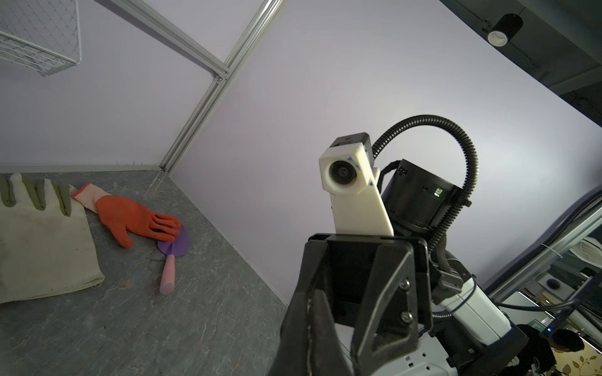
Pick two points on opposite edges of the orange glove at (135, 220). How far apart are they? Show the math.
Physical span ≈ 10.9 cm
Opposite edges: (125, 247), (142, 205)
Span in pixels = √((142 − 125)² + (247 − 205)²) = 45 px
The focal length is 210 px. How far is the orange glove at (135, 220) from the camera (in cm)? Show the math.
Depth = focal length × physical span ÷ span in pixels = 210 × 10.9 ÷ 45 = 50.9 cm
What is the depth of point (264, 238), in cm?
73.7
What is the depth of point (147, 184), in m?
0.644
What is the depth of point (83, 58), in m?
0.419
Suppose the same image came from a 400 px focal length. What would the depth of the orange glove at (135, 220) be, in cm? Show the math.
Depth = focal length × physical span ÷ span in pixels = 400 × 10.9 ÷ 45 = 96.9 cm
